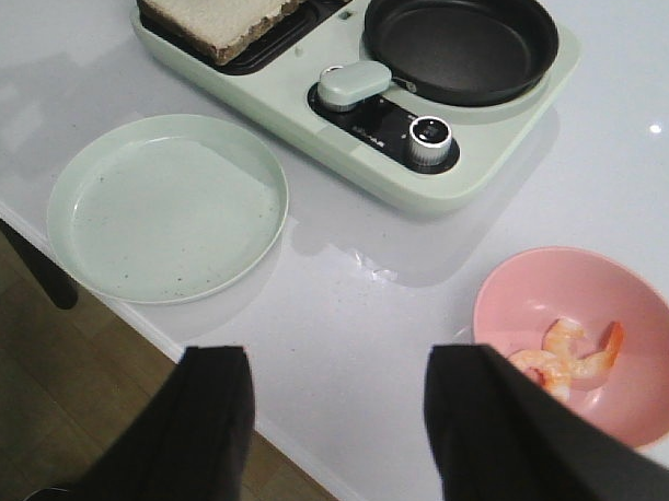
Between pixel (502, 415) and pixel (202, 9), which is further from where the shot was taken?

pixel (202, 9)

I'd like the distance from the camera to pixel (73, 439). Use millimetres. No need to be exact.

1088 mm

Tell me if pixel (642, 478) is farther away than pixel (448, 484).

no

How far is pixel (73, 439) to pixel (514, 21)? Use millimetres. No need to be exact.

1079 mm

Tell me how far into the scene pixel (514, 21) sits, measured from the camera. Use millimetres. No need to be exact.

499 mm

